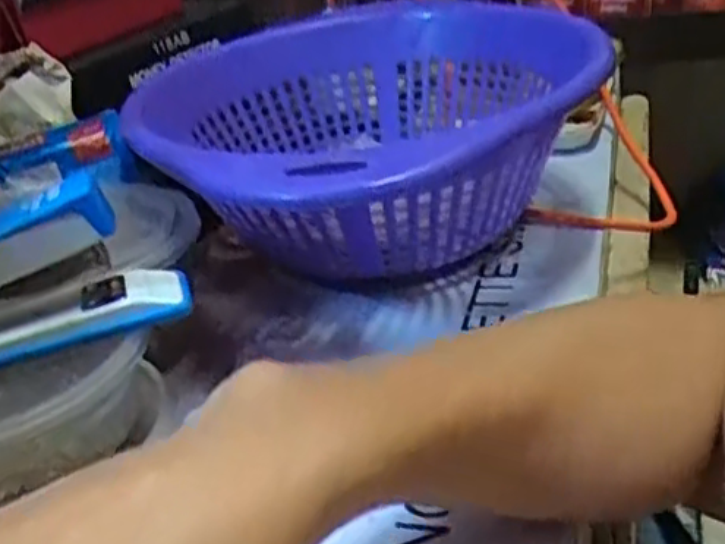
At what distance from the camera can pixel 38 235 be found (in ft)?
1.003

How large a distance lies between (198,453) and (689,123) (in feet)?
2.898

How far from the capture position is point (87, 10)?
56.2 cm

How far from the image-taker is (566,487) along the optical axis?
0.281 m

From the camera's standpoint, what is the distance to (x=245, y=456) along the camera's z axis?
0.207 m

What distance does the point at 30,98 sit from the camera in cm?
48.8

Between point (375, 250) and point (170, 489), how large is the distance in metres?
0.245

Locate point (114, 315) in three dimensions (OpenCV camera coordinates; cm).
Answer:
(-8.9, 1.6, 32.0)

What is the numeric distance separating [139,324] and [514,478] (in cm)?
14.4

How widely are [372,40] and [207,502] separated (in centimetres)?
45.1

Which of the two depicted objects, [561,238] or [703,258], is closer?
[561,238]

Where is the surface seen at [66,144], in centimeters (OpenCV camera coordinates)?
(-16.1, -6.9, 48.2)

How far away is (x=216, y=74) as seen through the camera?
1.826 ft

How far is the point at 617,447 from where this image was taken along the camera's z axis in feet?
0.917

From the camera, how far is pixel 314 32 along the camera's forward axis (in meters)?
0.591

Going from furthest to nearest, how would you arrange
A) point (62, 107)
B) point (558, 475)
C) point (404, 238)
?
point (62, 107) → point (404, 238) → point (558, 475)

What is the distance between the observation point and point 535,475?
10.77 inches

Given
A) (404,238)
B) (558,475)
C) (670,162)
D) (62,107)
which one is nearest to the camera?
(558,475)

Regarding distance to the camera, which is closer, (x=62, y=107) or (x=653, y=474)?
(x=653, y=474)

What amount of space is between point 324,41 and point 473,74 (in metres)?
0.102

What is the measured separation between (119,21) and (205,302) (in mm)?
206

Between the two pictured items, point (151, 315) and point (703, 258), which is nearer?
point (151, 315)

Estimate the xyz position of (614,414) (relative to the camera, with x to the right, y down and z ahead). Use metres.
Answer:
(0.078, 0.044, 0.273)
